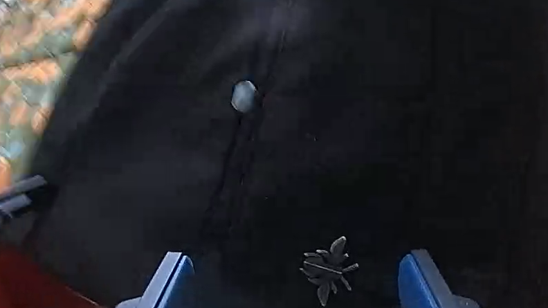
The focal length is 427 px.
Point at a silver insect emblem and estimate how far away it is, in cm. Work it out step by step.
Position in the image: (327, 271)
Endpoints: (320, 249), (345, 291)
Span in the image = √((345 − 320)² + (291 − 249)²) = 49 px
Real span ≈ 1.7 cm
Depth = focal length × real span / span in the image = 427 × 1.7 / 49 = 14.8 cm
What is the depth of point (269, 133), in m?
0.16
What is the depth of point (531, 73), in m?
0.12
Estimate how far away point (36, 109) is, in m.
0.35
